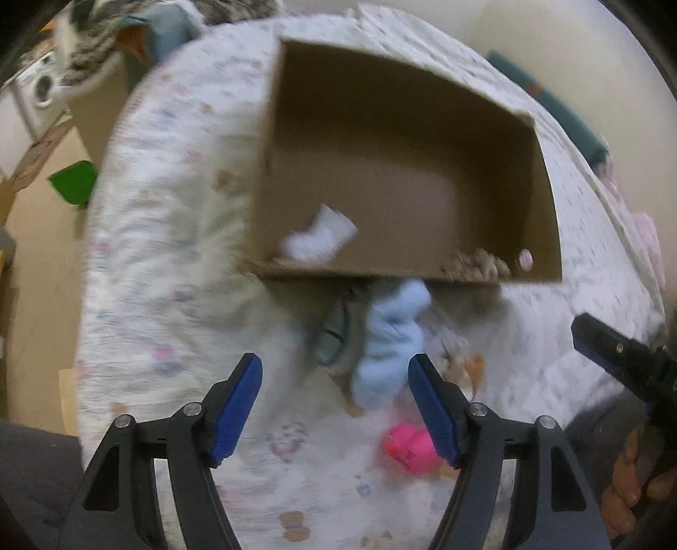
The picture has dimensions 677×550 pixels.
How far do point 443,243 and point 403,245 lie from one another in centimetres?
5.1

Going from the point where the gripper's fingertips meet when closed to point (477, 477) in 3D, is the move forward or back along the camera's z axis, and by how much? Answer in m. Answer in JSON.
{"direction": "back", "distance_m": 0.086}

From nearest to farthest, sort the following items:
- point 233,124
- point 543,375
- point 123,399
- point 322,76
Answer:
point 123,399 < point 322,76 < point 543,375 < point 233,124

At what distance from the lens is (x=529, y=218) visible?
22.6 centimetres

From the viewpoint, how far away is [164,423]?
6.5 centimetres

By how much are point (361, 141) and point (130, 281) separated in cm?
26.6

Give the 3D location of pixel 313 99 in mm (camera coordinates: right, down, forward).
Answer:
(-21, -185, 206)

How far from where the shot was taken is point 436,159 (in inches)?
10.63

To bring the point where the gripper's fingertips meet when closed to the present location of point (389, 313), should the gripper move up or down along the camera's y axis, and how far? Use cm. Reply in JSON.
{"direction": "up", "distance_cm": 2.0}

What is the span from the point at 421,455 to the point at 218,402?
0.142m

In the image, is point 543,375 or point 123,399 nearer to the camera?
point 123,399

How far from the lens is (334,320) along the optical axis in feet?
0.591

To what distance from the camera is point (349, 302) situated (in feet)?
0.586

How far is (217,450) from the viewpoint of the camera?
0.061m

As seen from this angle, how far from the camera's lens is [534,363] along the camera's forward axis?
0.222m

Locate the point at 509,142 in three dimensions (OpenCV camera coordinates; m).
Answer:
(0.215, -0.179, 0.230)

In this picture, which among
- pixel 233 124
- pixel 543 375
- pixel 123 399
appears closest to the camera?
pixel 123 399

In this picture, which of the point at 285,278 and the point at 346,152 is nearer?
the point at 285,278

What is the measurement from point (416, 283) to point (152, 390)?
205mm

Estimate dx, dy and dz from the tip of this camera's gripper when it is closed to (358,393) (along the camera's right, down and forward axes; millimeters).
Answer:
(14, 26, 11)

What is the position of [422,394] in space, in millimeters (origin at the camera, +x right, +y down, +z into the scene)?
(34, 42, 93)

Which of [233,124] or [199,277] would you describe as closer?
[199,277]

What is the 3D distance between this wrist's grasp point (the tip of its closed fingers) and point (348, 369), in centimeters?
4.5

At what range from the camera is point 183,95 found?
24.4 centimetres

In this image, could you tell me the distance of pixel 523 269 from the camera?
0.242m

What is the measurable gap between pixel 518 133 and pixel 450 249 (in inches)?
6.86

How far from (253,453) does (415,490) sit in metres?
0.128
